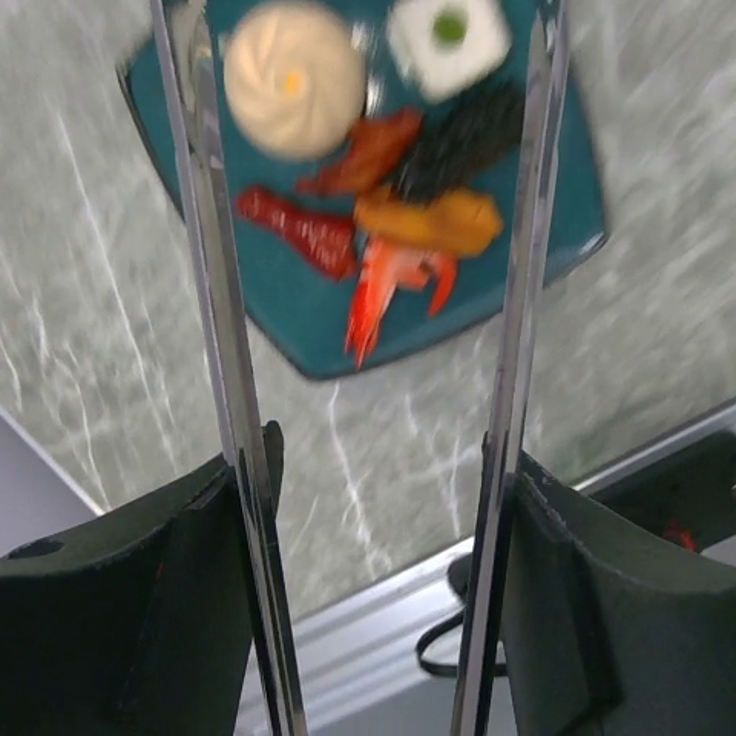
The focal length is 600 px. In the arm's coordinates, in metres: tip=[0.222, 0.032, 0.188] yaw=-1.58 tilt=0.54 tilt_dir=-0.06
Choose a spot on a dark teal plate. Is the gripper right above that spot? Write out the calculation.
Dark teal plate: pixel (296, 307)
Spot straight below the gripper: (386, 303)
Offset right in the image ~ -0.045 m
Offset up in the image ~ -0.002 m
Image right, in the arm's axes = (cos(yaw), sin(yaw)) = (cos(-1.58), sin(-1.58)) = (-0.009, -1.000)
Image up, in the arm's axes = (-sin(yaw), cos(yaw)) = (1.000, -0.009)
Move = offset right * image right + offset up * image up = -0.045 * (-0.009, -1.000) + (-0.002) * (1.000, -0.009) = (-0.002, 0.045) m
New position = tip + move = (0.222, 0.032) + (-0.002, 0.045) = (0.220, 0.077) m
Distance to move = sqrt((-0.002)**2 + 0.045**2) = 0.045 m
Lined up (within 0.02 m)? 0.045 >= 0.02, so no
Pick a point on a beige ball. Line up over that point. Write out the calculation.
Beige ball: pixel (293, 68)
Spot straight below the gripper: (386, 303)
Offset right in the image ~ -0.036 m
Offset up in the image ~ 0.101 m
Image right, in the arm's axes = (cos(yaw), sin(yaw)) = (cos(-1.58), sin(-1.58)) = (-0.009, -1.000)
Image up, in the arm's axes = (-sin(yaw), cos(yaw)) = (1.000, -0.009)
Move = offset right * image right + offset up * image up = -0.036 * (-0.009, -1.000) + 0.101 * (1.000, -0.009) = (0.101, 0.035) m
New position = tip + move = (0.222, 0.032) + (0.101, 0.035) = (0.323, 0.067) m
Distance to move = sqrt(0.101**2 + 0.035**2) = 0.107 m
Lined up to begin with (within 0.02 m)? 0.107 >= 0.02, so no
